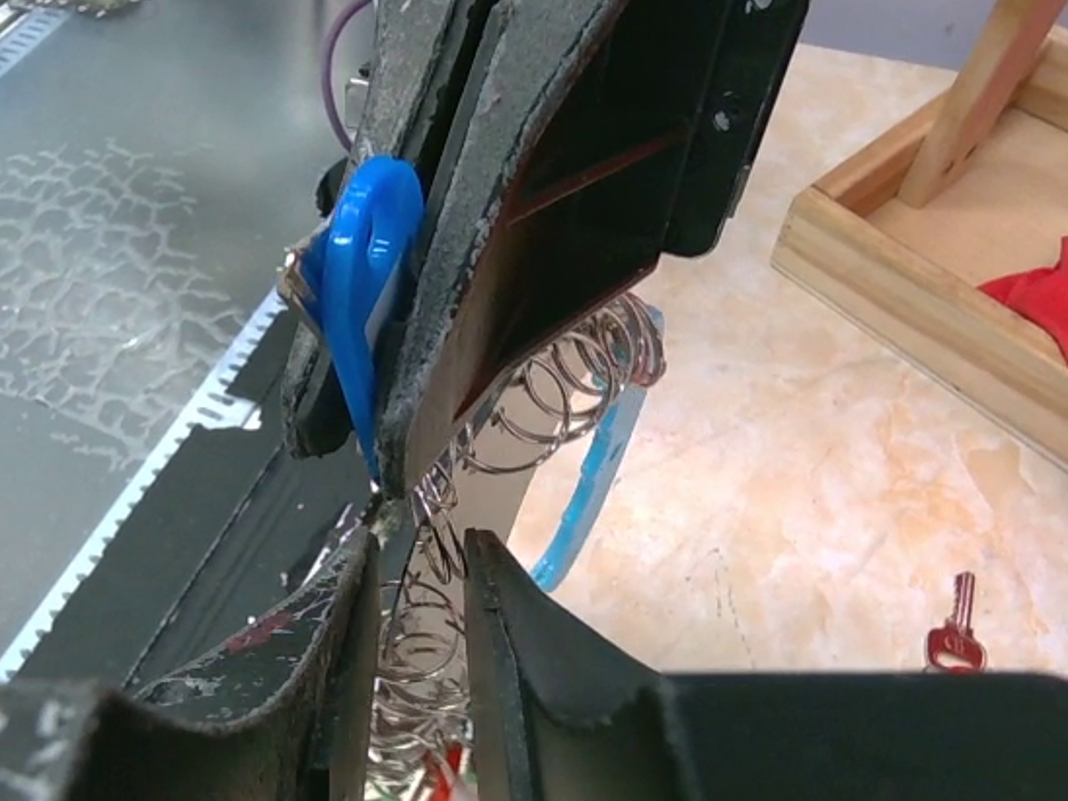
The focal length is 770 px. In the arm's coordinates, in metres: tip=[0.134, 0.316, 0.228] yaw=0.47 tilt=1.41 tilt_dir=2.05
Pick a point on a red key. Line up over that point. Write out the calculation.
Red key: pixel (953, 651)
Going straight down, the gripper lands at: (424, 546)
Error right in the image: about 0.222 m
Error up in the image: about 0.032 m (measured in the arm's xy plane; from this camera angle, the point appears below the landing spot)
Image right, in the arm's axes = (cos(yaw), sin(yaw)) = (cos(0.47), sin(0.47)) = (0.892, 0.453)
Image up, in the arm's axes = (-sin(yaw), cos(yaw)) = (-0.453, 0.892)
Move = error right * image right + error up * image up = 0.222 * (0.892, 0.453) + 0.032 * (-0.453, 0.892) = (0.184, 0.129) m
Goal = tip + move = (0.134, 0.316) + (0.184, 0.129) = (0.318, 0.445) m
Length of the move = sqrt(0.184^2 + 0.129^2) = 0.225 m
Already lined up (within 0.02 m)? 0.225 >= 0.02, so no
